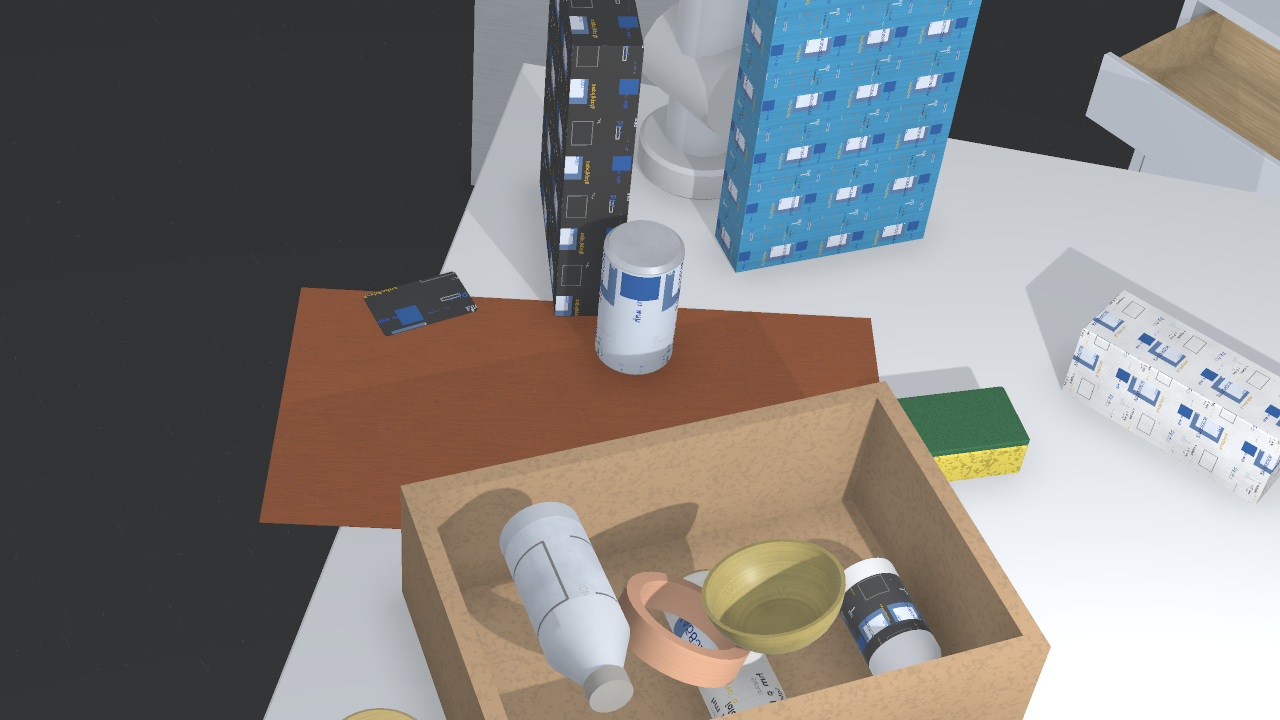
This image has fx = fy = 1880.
Query: Which one is more distant from the lens: the can at pixel [639, 296] or the bottle at pixel [569, 601]?
Result: the can
Query: i need the depth for the card at pixel [420, 303]
Round it. Write numbers in words.
Result: one hundred sixty-two centimetres
Query: Estimate how far from the lens the point at [73, 278] is. Round it. Write numbers in words.
Result: two hundred eighty-five centimetres
Query: Check: the box at pixel [587, 140] nearer than 90 centimetres to camera? Yes or no?
Result: no
Query: The point at [663, 75] and the point at [167, 67]: which is further from the camera?
Result: the point at [167, 67]
Query: what is distance of the point at [947, 41] to the camera
Round it. Write numbers in words.
Result: one hundred fifty-eight centimetres
Query: What's the z-distance of the point at [719, 693] from the camera? Round it. Write numbers in words.
Result: one hundred thirty-one centimetres
